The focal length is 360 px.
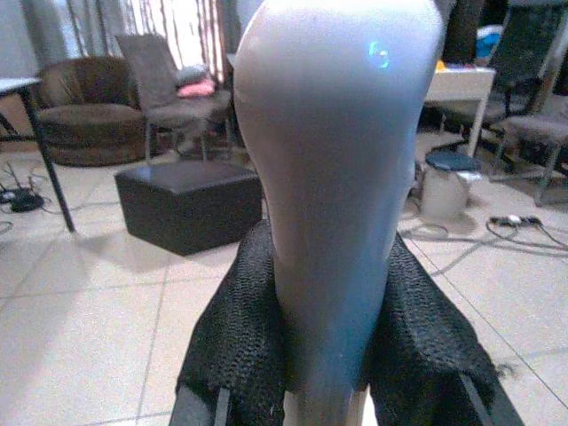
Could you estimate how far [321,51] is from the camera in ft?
0.205

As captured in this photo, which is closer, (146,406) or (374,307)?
(374,307)

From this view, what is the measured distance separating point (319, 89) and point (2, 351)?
1.296 metres

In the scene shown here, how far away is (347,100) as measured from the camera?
0.065m

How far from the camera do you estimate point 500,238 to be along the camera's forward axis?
1557mm

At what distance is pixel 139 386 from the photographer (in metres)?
0.917

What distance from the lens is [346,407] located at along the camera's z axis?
0.080 metres

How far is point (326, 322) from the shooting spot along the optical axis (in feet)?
0.199

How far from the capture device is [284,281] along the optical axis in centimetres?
6.3

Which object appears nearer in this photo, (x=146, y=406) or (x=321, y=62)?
(x=321, y=62)

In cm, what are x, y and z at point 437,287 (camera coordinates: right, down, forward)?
(2.8, 1.4, 6.9)

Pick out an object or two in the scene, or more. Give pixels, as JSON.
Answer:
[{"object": "grip", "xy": [337, 177]}]

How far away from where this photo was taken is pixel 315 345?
6.3 centimetres

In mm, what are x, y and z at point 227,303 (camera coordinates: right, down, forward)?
(-10, 15, 62)

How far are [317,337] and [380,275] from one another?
1.5 centimetres

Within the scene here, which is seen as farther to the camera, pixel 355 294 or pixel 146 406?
pixel 146 406

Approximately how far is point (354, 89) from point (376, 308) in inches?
1.55
